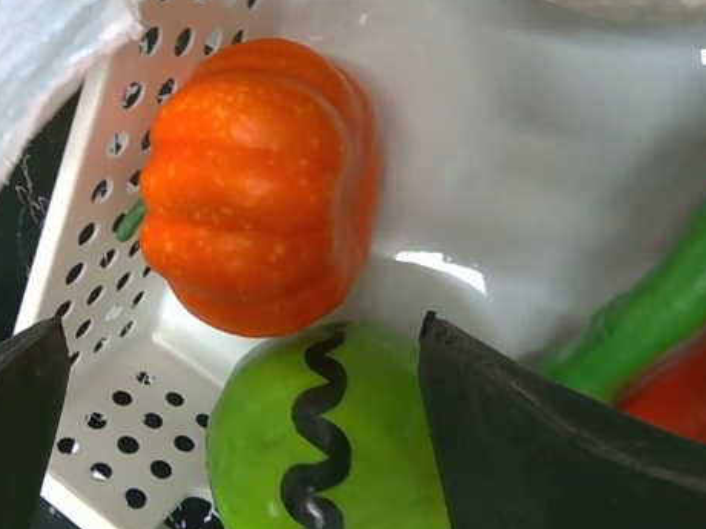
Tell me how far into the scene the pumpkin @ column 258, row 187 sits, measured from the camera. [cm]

Close to 15.6 cm.

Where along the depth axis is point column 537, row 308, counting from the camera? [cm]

It's about 22.3 cm away.

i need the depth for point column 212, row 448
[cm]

That's 19.8 cm.

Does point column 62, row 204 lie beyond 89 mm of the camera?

Yes

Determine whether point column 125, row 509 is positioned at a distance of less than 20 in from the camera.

Yes

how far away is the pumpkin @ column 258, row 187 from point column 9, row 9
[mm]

Looks like 70 mm.

